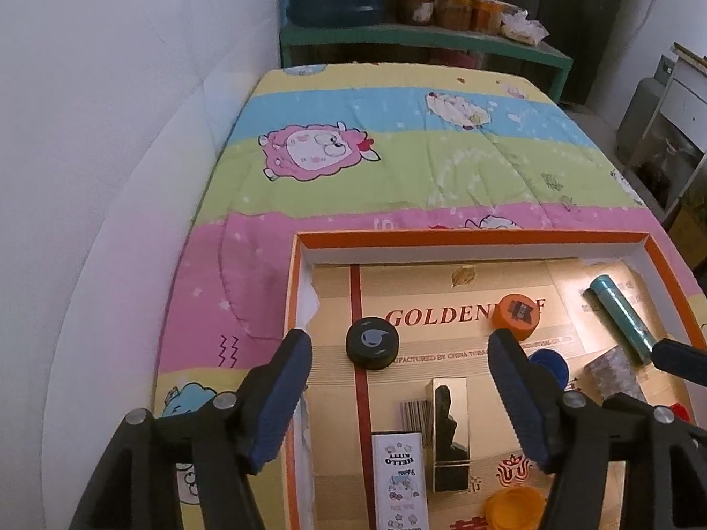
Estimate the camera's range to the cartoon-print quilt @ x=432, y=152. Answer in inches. 13.0 inches
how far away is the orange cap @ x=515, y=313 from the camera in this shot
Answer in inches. 7.7 inches
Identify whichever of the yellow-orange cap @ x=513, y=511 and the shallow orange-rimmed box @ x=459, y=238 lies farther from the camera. the shallow orange-rimmed box
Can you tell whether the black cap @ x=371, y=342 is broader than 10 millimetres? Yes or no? yes
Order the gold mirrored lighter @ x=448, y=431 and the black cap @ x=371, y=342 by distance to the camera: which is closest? the gold mirrored lighter
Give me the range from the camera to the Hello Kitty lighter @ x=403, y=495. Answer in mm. 123 millimetres
